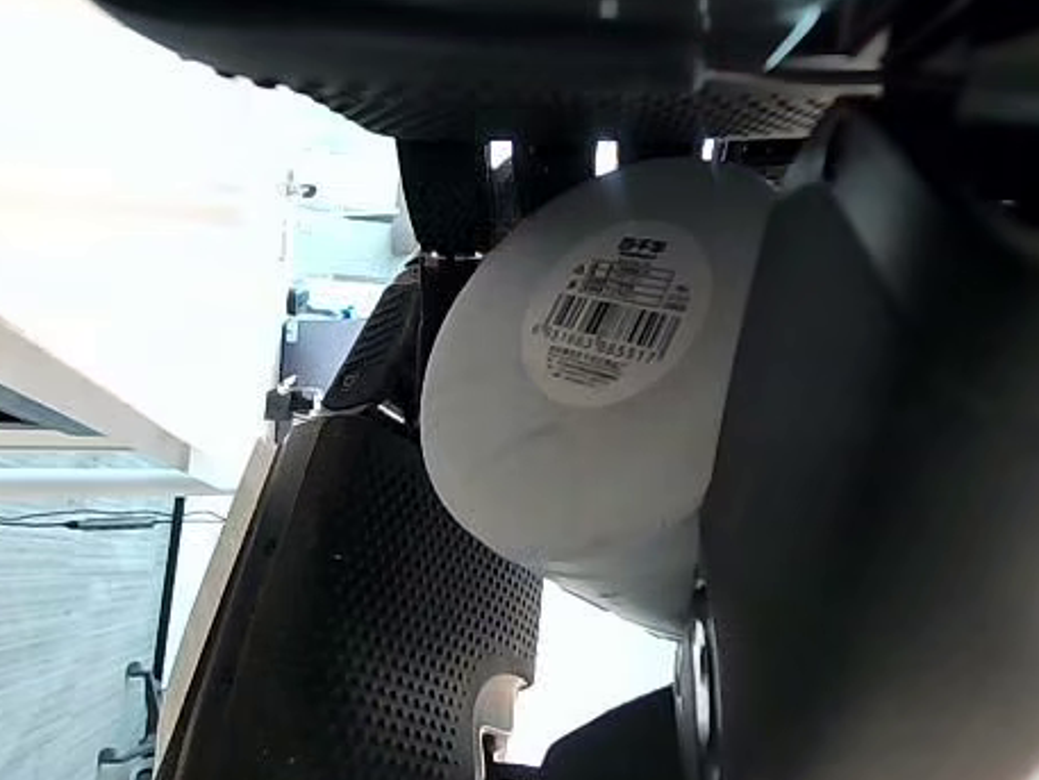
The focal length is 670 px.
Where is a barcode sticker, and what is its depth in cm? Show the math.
Pixel: (617, 312)
Edge pixels: (543, 387), (692, 238)
Span in pixels = √((692 - 543)² + (387 - 238)²) = 211 px
True span ≈ 2.7 cm
Distance = focal length · true span / span in pixels = 670 · 2.7 / 211 = 8.6 cm
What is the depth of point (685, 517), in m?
0.071
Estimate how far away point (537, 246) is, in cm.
9.7
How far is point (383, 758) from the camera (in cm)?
12.6
